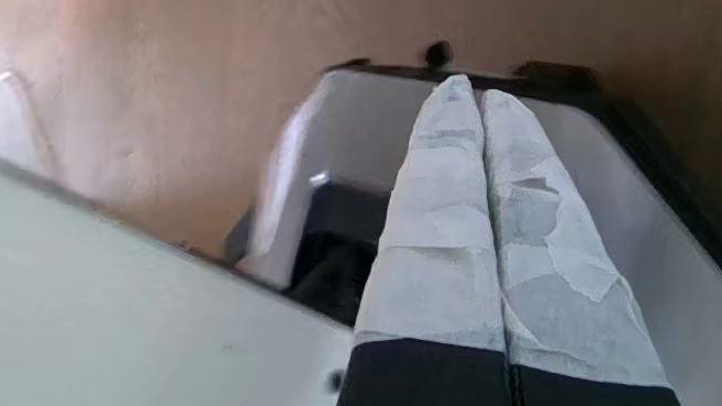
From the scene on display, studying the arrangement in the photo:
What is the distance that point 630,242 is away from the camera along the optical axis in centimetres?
46.3

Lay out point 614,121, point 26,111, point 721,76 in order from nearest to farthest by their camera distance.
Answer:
point 614,121 < point 721,76 < point 26,111

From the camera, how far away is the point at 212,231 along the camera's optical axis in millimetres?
1220

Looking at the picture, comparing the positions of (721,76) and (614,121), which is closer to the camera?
(614,121)

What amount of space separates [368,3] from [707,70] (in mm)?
429

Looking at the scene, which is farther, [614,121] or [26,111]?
[26,111]

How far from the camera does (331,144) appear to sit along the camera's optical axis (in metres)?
0.627

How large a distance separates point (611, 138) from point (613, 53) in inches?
11.13

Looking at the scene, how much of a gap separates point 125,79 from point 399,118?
878 mm

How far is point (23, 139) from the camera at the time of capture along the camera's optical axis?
1.651 metres

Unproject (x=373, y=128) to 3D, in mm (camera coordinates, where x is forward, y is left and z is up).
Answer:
(592, -11, 63)

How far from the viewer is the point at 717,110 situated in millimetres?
642

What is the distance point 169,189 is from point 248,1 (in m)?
0.398

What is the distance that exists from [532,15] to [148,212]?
859 mm

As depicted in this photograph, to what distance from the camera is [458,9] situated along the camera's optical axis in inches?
31.86

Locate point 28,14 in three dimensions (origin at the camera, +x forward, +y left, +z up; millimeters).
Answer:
(1511, 699, 398)

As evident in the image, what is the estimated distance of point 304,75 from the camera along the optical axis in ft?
3.284

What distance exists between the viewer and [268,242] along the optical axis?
70.7 cm

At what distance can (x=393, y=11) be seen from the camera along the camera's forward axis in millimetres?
872

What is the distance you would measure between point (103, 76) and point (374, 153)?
92.7 centimetres

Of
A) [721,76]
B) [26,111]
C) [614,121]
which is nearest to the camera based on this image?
[614,121]

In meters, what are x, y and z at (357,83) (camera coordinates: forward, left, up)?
(0.593, 0.002, 0.101)
